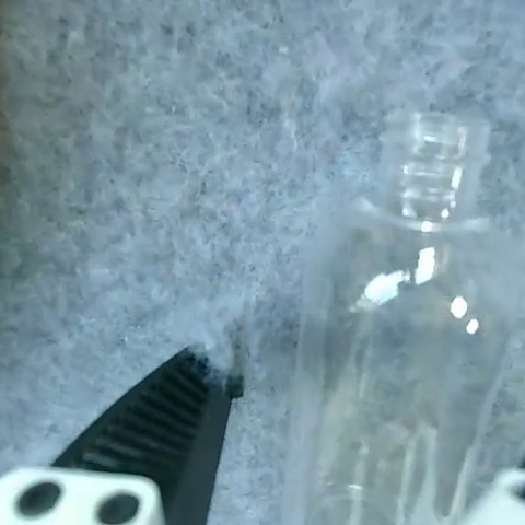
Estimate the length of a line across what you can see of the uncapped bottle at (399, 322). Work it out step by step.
Real size: about 5.3 cm
Endpoints: (302, 312), (509, 335)
Size in pixels = sqrt((509 - 302)^2 + (335 - 312)^2) = 208 px
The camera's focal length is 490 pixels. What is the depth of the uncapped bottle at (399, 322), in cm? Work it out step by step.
Depth = focal length * real size / size in pixels = 490 * 5.3 / 208 = 12.5 cm
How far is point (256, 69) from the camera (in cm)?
10.3
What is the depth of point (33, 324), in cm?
13.4
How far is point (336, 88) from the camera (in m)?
0.10
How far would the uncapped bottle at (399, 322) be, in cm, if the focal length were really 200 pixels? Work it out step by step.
Depth = focal length * real size / size in pixels = 200 * 5.3 / 208 = 5.1 cm
